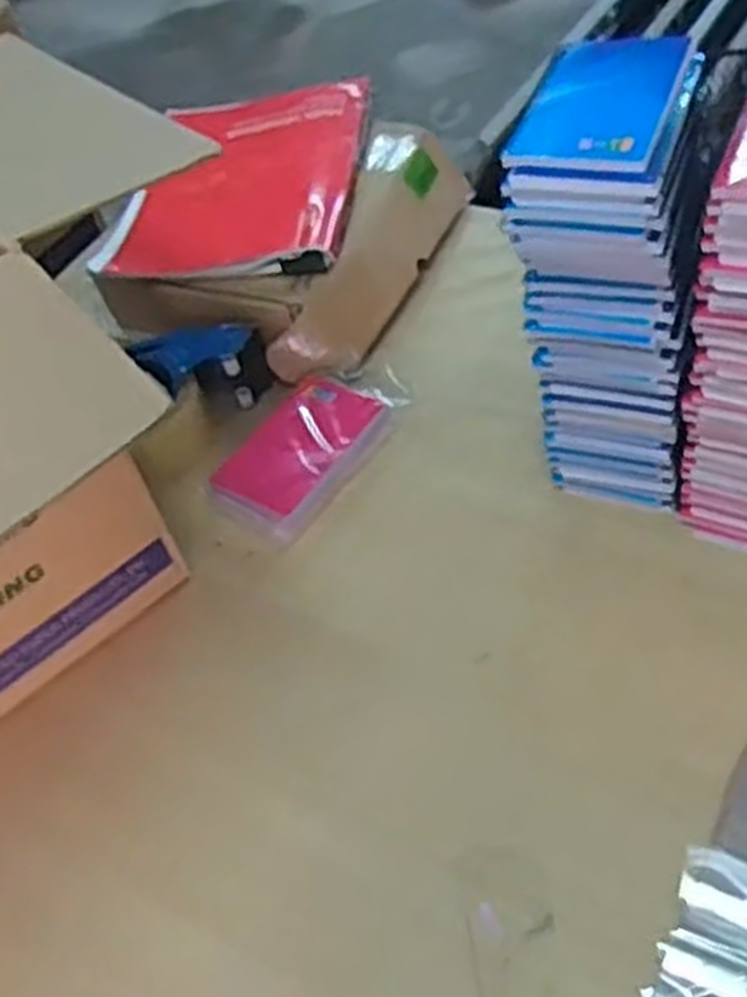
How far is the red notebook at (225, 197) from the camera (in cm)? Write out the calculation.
Opposite edges: (89, 270), (369, 84)
Real size ≈ 30.8 cm
Apparent size = √((369 - 89)² + (270 - 84)²) = 336 px
Focal length ≈ 1040 px
Distance = focal length · real size / apparent size = 1040 · 30.8 / 336 = 95.3 cm
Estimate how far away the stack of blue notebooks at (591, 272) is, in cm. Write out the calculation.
Opposite edges: (603, 41), (603, 498)
Real size ≈ 30.8 cm
Apparent size = 498 - 41 = 457 px
Distance = focal length · real size / apparent size = 1040 · 30.8 / 457 = 70.1 cm
